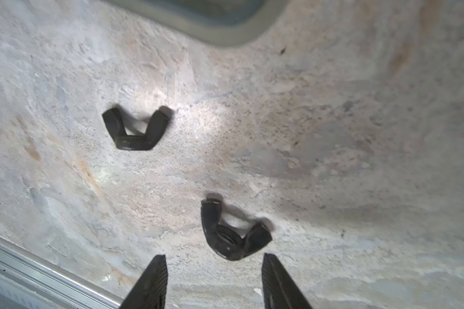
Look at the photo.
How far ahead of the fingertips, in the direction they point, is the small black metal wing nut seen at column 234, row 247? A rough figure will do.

2 centimetres

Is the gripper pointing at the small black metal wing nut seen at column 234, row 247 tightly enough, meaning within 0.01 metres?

no

